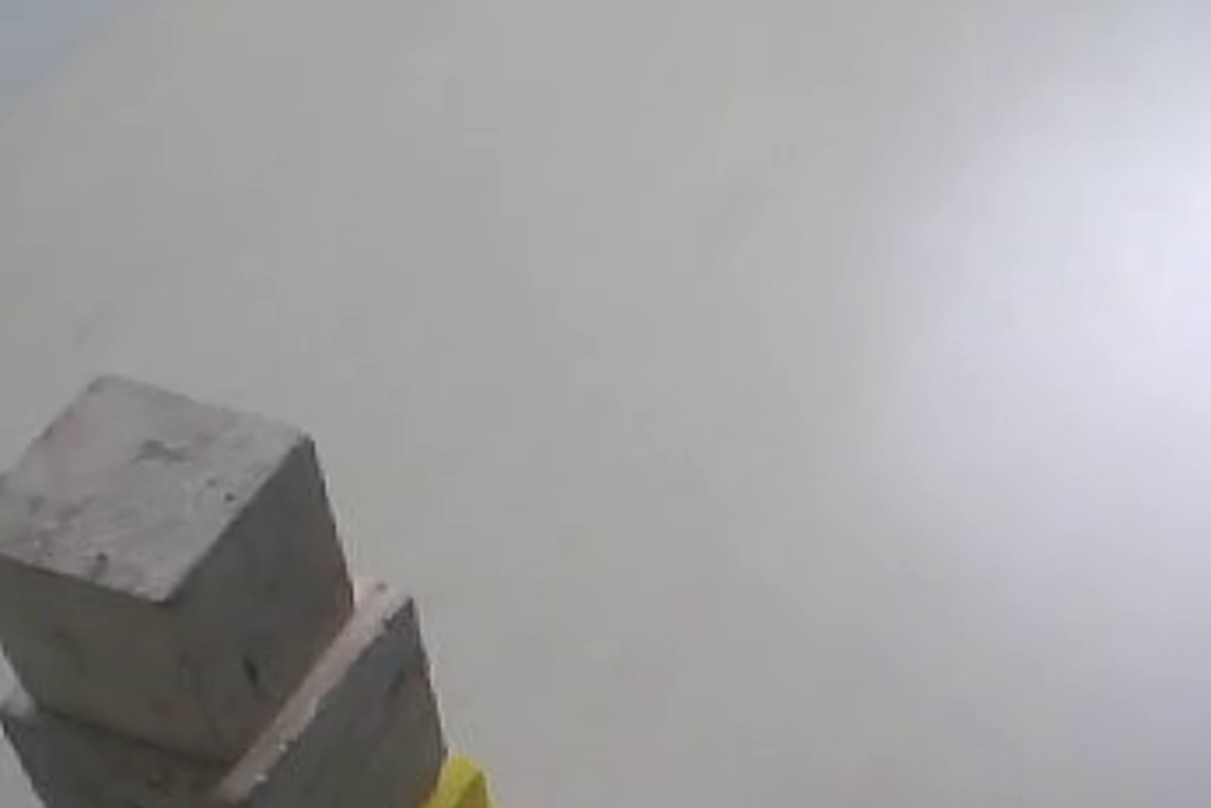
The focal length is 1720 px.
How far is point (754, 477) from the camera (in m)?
0.58
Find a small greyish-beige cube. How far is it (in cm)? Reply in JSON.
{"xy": [159, 578], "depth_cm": 24.1}
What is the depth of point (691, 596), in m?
0.55
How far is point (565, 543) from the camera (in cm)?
56.7
